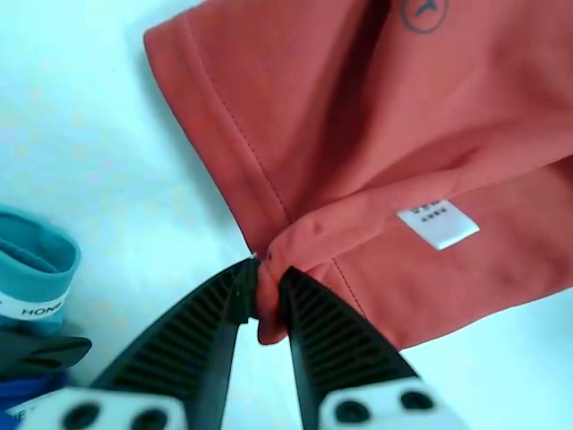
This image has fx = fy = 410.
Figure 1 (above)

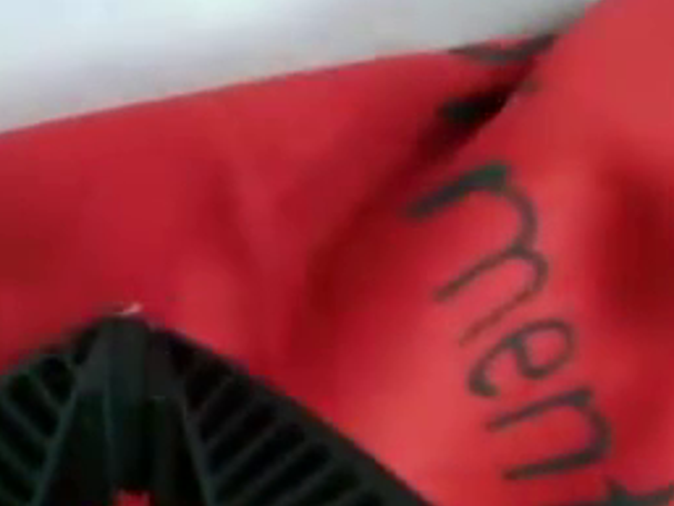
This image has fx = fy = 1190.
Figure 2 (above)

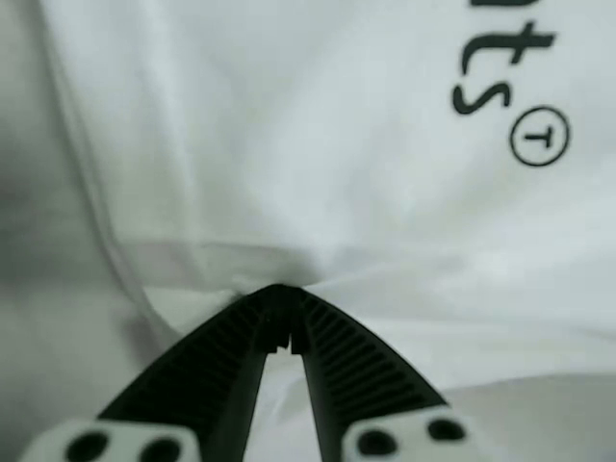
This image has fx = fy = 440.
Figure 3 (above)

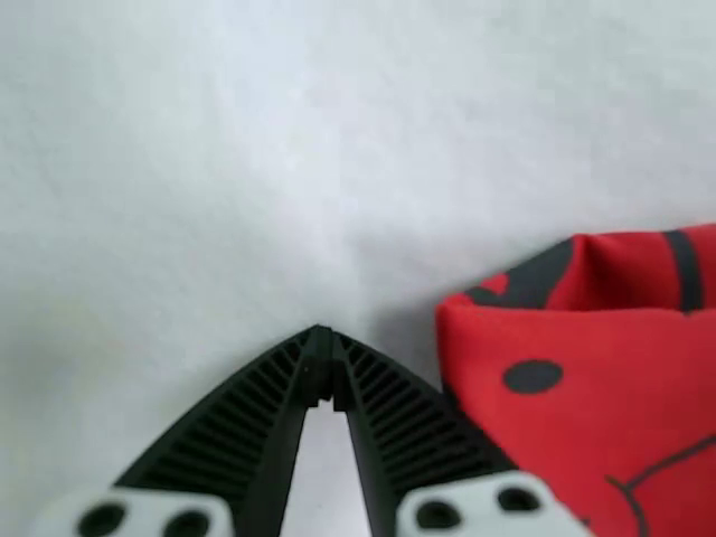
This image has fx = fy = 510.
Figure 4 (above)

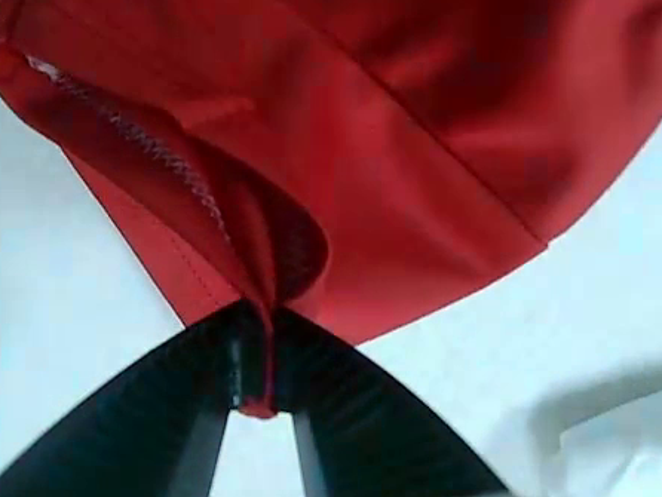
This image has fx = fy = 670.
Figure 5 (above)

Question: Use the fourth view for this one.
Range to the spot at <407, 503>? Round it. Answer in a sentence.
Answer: The camera sees the spot at <407, 503> at a depth of 7 cm.

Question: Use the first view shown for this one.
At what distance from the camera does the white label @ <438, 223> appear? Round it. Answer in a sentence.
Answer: The distance from the camera to the white label @ <438, 223> is 15 cm.

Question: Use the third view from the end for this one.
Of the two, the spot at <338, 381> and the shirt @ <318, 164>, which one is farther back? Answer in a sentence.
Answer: Of the spot at <338, 381> and the shirt @ <318, 164>, the one with the larger depth is the shirt @ <318, 164>.

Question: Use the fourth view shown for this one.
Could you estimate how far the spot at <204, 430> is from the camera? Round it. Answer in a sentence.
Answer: The distance between the lens and the spot at <204, 430> is 9 cm.

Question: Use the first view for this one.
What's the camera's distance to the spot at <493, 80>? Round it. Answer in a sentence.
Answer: The distance between the lens and the spot at <493, 80> is 14 cm.

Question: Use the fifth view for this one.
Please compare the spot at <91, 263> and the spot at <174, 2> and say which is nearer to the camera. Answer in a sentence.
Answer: Depth-wise, of the spot at <91, 263> and the spot at <174, 2>, the nearer is the spot at <174, 2>.

